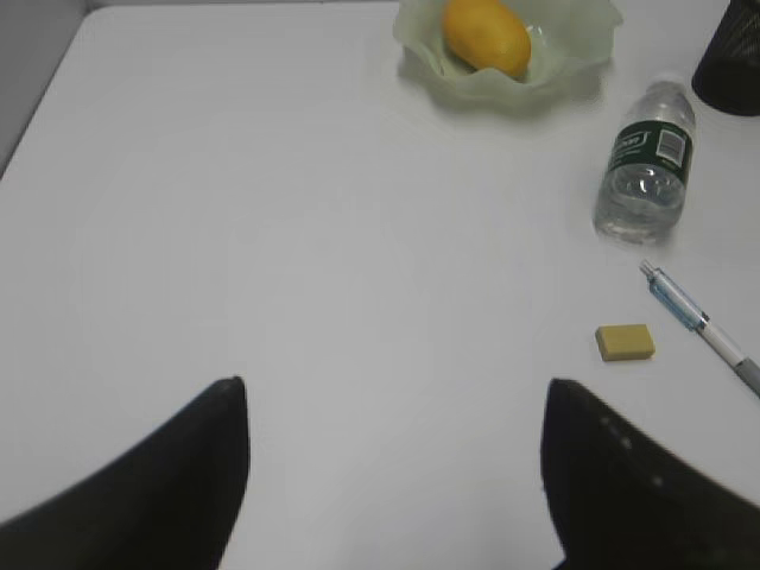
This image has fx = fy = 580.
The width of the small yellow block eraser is 0.022 m.
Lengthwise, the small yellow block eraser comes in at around 0.034 m.
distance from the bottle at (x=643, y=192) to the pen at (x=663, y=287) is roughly 0.069 m
